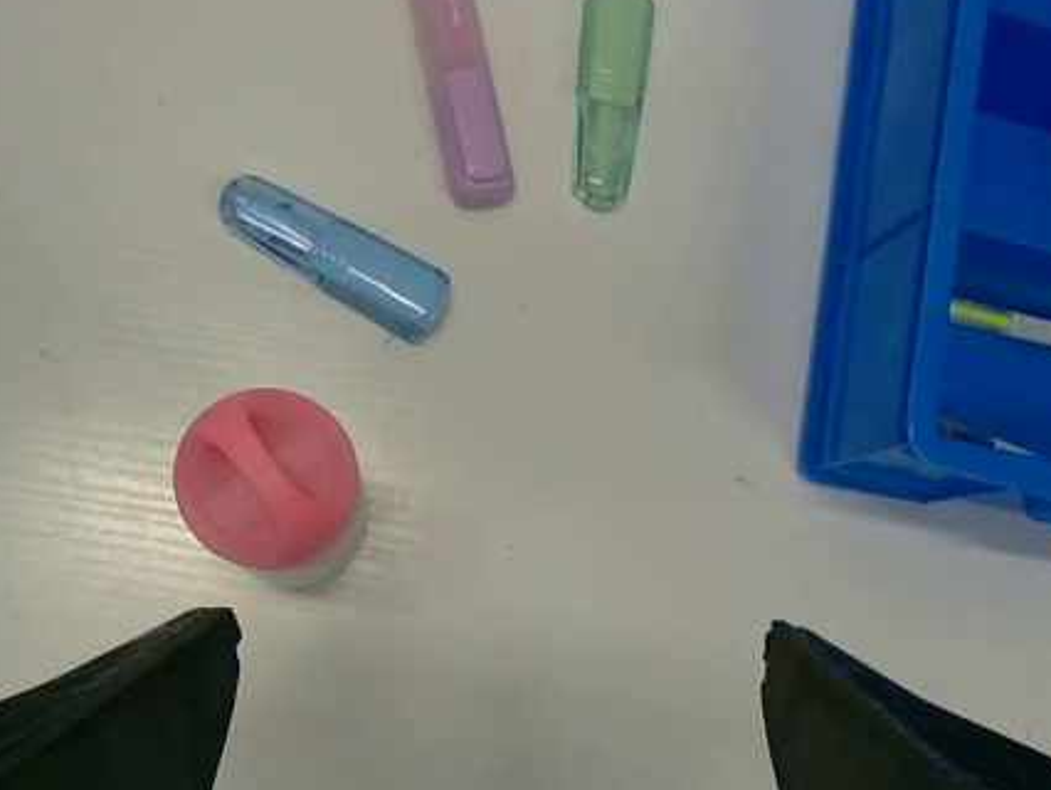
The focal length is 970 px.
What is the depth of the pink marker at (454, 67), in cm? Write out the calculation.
True size ≈ 2.3 cm
Edge pixels: (424, 73), (487, 61)
Apparent size = sqrt((487 - 424)^2 + (73 - 61)^2) = 64 px
Distance from the camera = focal length * true size / apparent size = 970 * 2.3 / 64 = 34.9 cm
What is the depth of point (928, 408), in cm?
29.7
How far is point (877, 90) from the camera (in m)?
0.361
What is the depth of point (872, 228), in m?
0.349
